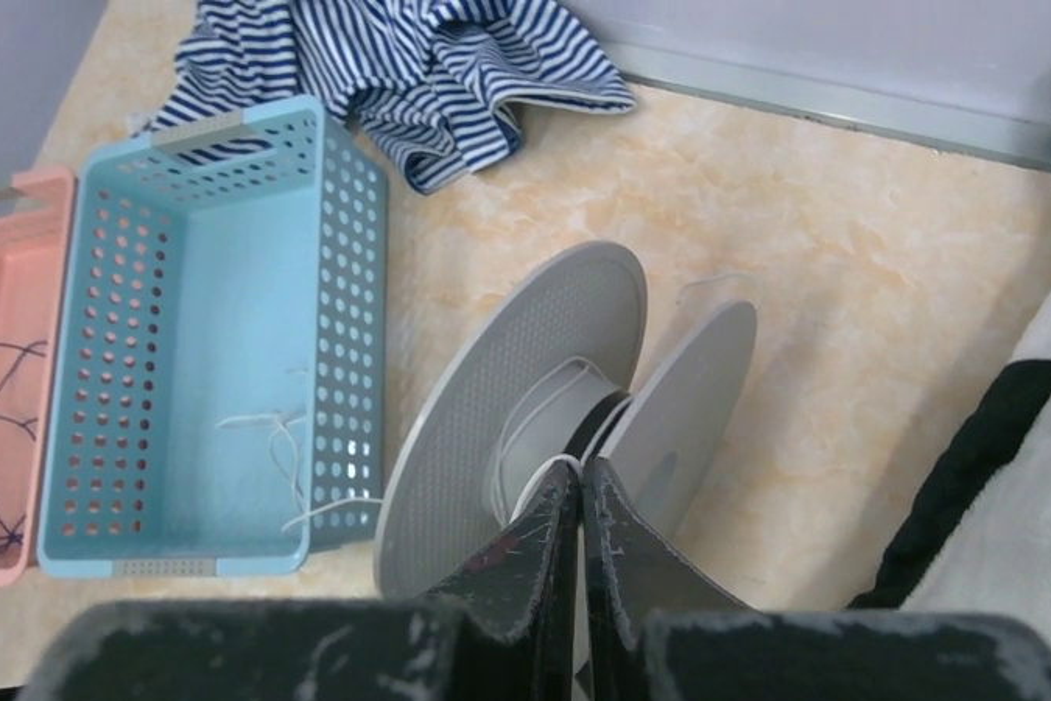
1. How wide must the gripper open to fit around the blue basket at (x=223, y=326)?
roughly 22.0 cm
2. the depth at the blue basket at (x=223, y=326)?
The depth is 52.1 cm.
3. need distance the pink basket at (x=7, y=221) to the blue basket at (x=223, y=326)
My estimate is 21.7 cm.
